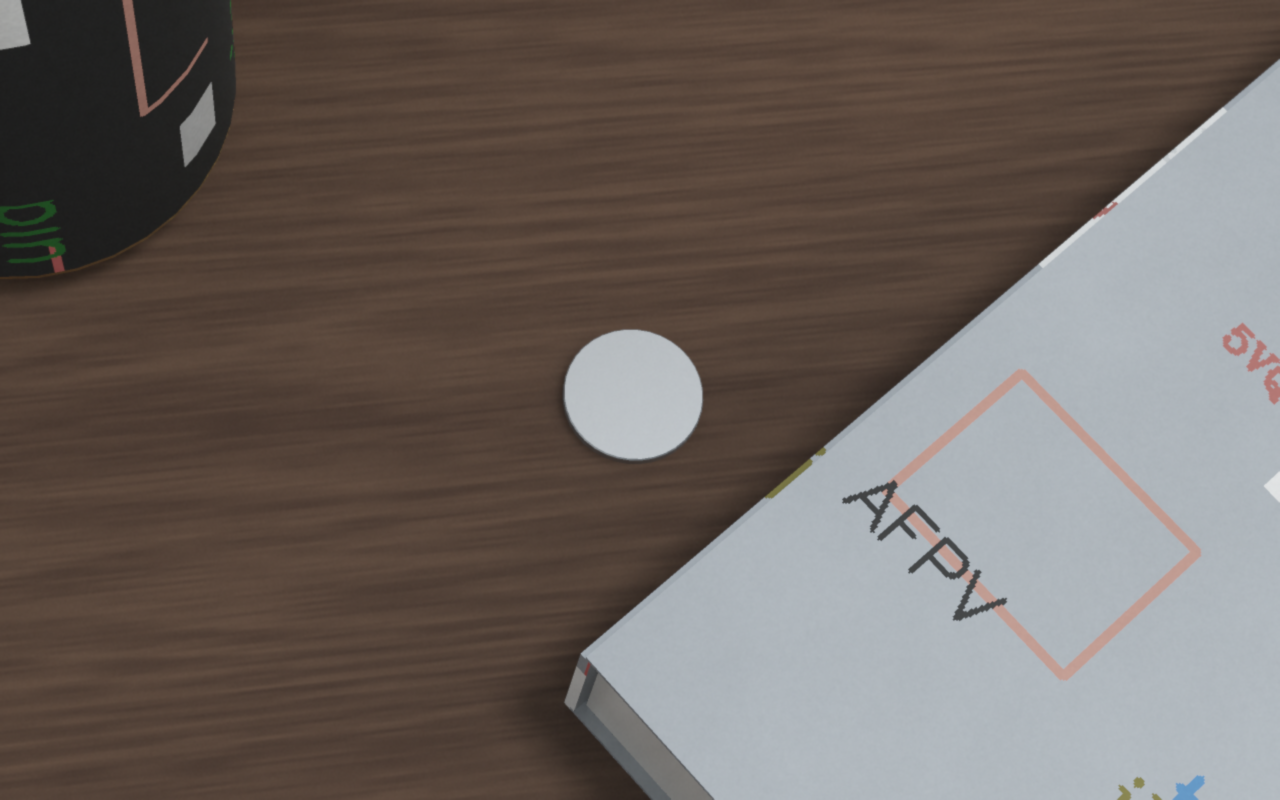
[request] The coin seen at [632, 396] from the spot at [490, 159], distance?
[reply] 46 mm
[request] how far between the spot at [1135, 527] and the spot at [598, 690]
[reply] 80 mm
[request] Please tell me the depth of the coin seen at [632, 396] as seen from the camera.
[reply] 392 mm
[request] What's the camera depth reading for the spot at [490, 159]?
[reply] 406 mm
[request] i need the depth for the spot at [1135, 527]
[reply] 365 mm
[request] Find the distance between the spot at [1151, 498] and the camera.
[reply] 367 mm
